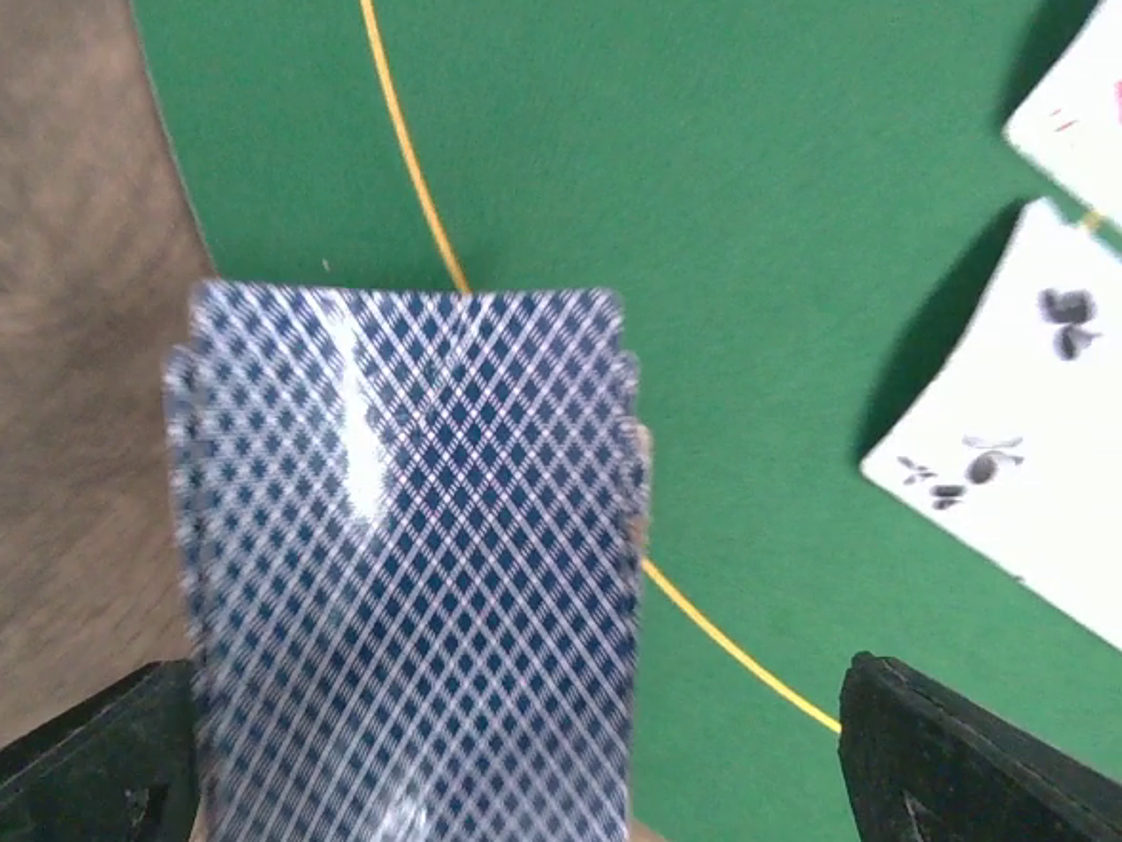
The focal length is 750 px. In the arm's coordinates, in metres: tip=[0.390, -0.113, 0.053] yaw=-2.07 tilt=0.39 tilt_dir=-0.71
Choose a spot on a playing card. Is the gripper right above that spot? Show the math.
Playing card: pixel (1065, 128)
Going straight down, the gripper lands at: (519, 685)
Error right in the image ≈ 0.101 m
Error up in the image ≈ 0.086 m
Image right, in the arm's axes = (cos(yaw), sin(yaw)) = (cos(-2.07), sin(-2.07)) = (-0.479, -0.878)
Image up, in the arm's axes = (-sin(yaw), cos(yaw)) = (0.878, -0.479)
Move = error right × image right + error up × image up = 0.101 × (-0.479, -0.878) + 0.086 × (0.878, -0.479) = (0.027, -0.130) m
Goal = tip + move = (0.390, -0.113) + (0.027, -0.130) = (0.417, -0.243) m
Distance to move = √(0.027² + (-0.130)²) = 0.133 m
Lined up (within 0.02 m)? 0.133 ≥ 0.02, so no
